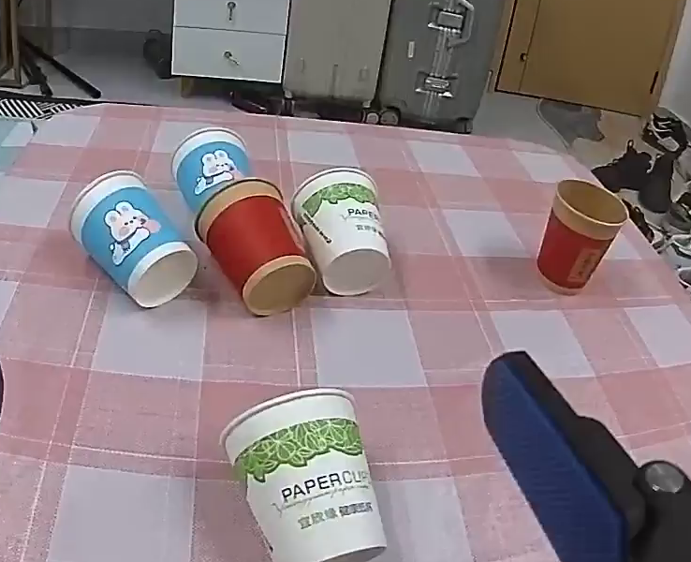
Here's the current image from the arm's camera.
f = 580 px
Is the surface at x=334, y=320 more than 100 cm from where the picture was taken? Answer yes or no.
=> No.
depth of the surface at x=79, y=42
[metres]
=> ~2.086 m.
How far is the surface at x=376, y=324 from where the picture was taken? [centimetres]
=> ~45.2 cm.
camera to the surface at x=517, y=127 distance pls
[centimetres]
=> ~232.6 cm.
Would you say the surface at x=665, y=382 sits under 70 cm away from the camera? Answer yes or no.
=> Yes.
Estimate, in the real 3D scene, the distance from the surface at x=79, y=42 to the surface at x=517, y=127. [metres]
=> ~1.909 m.
